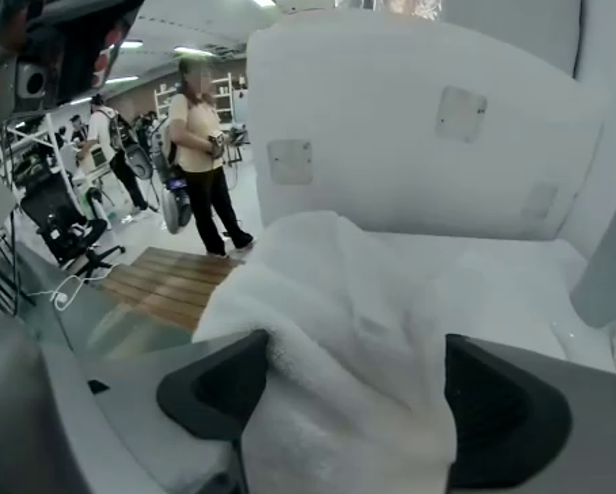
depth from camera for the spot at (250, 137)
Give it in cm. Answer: The spot at (250, 137) sits about 24.1 centimeters away.
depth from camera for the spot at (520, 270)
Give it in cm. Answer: The spot at (520, 270) sits about 14.6 centimeters away.
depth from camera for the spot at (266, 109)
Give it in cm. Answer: The spot at (266, 109) sits about 21.5 centimeters away.
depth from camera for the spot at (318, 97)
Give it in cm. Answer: The spot at (318, 97) sits about 19.4 centimeters away.
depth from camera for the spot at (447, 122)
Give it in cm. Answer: The spot at (447, 122) sits about 17.0 centimeters away.
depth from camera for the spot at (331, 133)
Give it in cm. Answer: The spot at (331, 133) sits about 21.4 centimeters away.
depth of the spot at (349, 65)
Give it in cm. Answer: 16.7 centimeters, roughly.
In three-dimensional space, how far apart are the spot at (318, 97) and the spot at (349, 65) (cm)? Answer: Approximately 4.8 centimeters.
